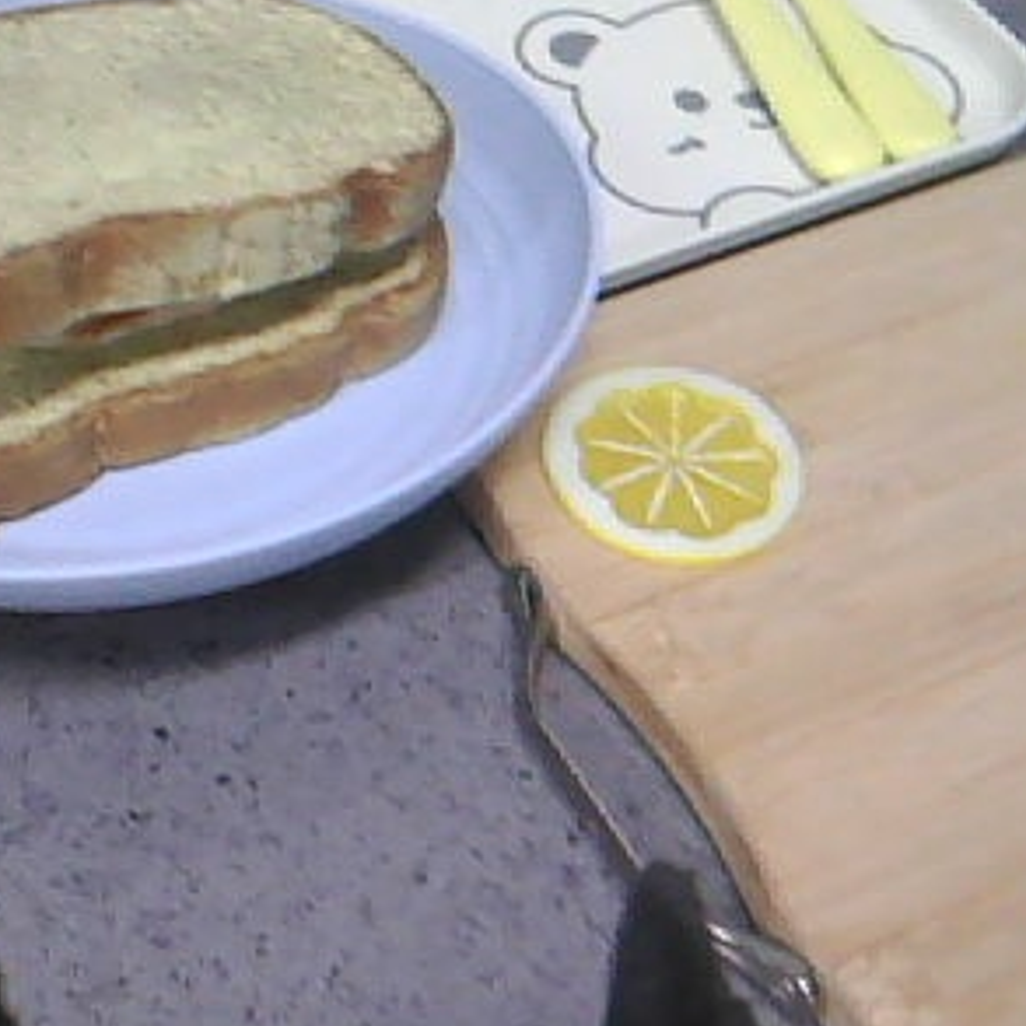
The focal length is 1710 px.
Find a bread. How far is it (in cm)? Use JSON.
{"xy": [82, 134], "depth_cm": 35.8}
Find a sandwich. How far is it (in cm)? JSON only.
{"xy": [103, 274], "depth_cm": 33.6}
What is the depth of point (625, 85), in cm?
48.9
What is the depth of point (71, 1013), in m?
0.326
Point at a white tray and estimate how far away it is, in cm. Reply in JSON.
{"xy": [992, 61], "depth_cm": 48.7}
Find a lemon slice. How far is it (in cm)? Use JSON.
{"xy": [677, 463], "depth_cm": 38.6}
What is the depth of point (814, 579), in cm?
37.3
